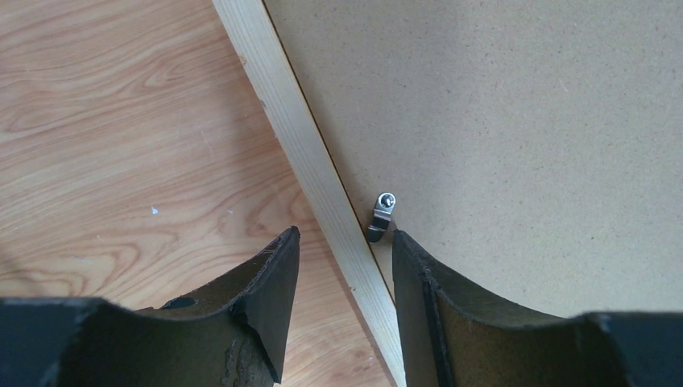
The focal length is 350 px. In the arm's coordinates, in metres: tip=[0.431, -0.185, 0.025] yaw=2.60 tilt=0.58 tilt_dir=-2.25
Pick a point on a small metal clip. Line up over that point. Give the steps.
Small metal clip: pixel (385, 203)
Spot straight below the gripper: (344, 235)
Offset right in the image ≈ 0.019 m
Offset up in the image ≈ 0.013 m
Image right, in the arm's axes = (cos(yaw), sin(yaw)) = (cos(2.60), sin(2.60)) = (-0.857, 0.516)
Image up, in the arm's axes = (-sin(yaw), cos(yaw)) = (-0.516, -0.857)
Move = offset right * image right + offset up * image up = 0.019 * (-0.857, 0.516) + 0.013 * (-0.516, -0.857) = (-0.023, -0.001) m
New position = tip + move = (0.431, -0.185) + (-0.023, -0.001) = (0.408, -0.186) m
Length of the move = sqrt((-0.023)^2 + (-0.001)^2) = 0.023 m
Lined up already (within 0.02 m)? 0.023 >= 0.02, so no
